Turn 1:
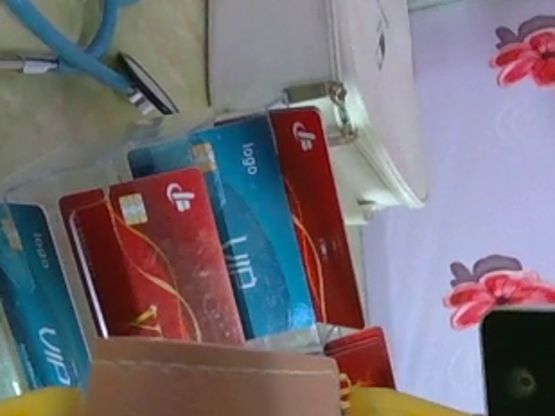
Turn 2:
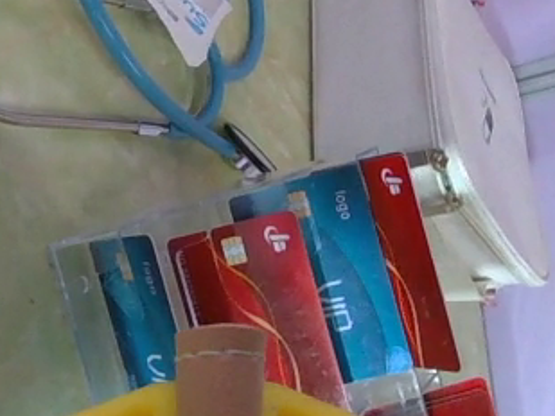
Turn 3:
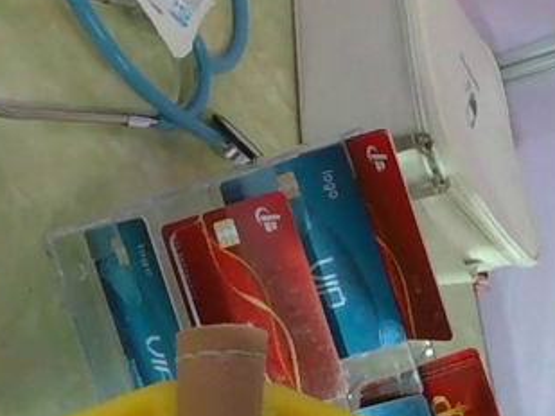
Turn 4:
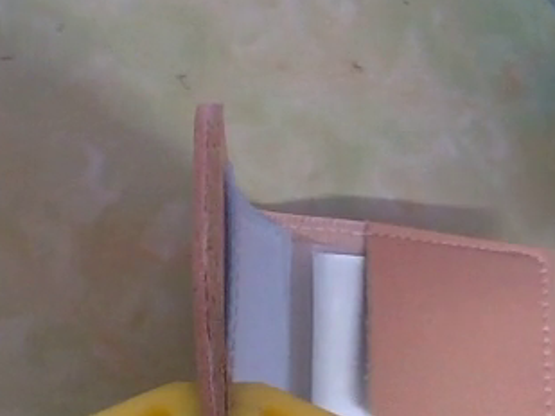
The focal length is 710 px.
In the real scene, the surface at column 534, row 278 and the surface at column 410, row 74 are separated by 3 inches, point to point.
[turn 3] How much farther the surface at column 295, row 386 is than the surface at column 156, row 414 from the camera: 8 inches.
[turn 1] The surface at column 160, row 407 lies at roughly 4 inches from the camera.
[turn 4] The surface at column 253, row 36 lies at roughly 6 inches from the camera.
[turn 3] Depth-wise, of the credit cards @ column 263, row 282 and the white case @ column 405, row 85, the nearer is the credit cards.
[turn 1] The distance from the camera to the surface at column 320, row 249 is 11 inches.
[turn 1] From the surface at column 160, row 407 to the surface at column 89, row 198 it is 7 inches.
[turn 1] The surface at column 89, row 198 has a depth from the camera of 10 inches.
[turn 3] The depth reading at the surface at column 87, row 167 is 12 inches.
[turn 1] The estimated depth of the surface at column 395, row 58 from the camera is 24 inches.
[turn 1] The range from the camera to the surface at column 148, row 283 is 10 inches.
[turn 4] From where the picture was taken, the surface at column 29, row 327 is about 5 inches away.
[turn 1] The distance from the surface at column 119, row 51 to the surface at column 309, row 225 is 6 inches.
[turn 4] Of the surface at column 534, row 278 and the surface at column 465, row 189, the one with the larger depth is the surface at column 465, row 189.
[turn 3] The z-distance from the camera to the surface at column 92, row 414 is 3 inches.
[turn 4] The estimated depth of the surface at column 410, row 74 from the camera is 8 inches.
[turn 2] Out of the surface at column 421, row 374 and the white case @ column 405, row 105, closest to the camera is the surface at column 421, row 374.
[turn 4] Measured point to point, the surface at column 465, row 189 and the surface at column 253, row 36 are 3 inches apart.
